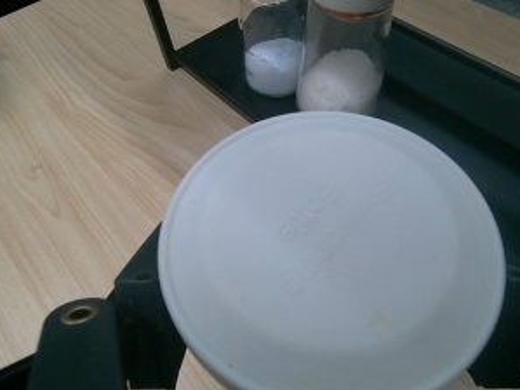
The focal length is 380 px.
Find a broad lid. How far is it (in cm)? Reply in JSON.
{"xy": [331, 262], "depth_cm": 7.1}
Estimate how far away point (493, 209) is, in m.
0.258
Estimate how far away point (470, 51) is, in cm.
37.2
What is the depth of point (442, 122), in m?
0.304
